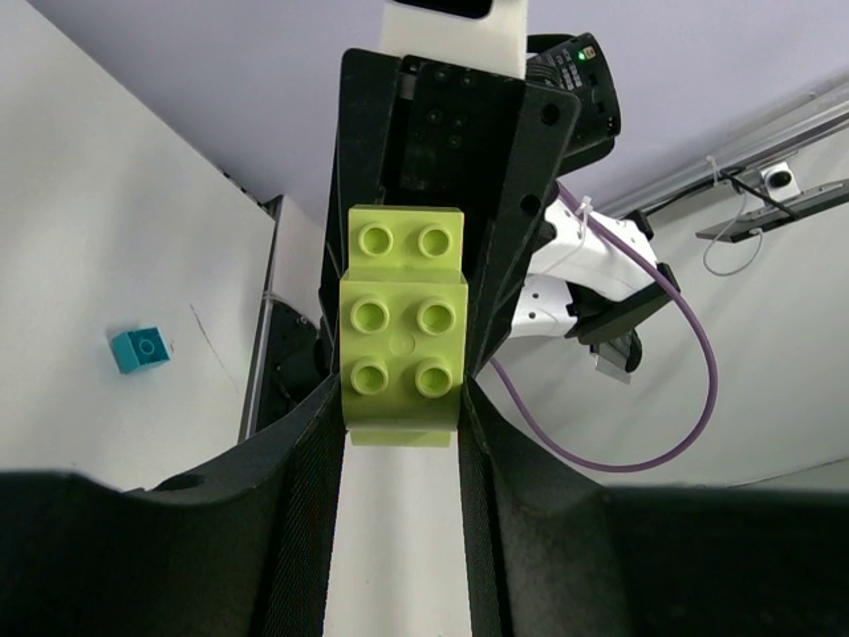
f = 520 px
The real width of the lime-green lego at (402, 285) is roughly 3.1 cm.
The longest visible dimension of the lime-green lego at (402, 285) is 6.3 cm.
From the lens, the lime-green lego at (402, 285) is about 12.4 cm away.
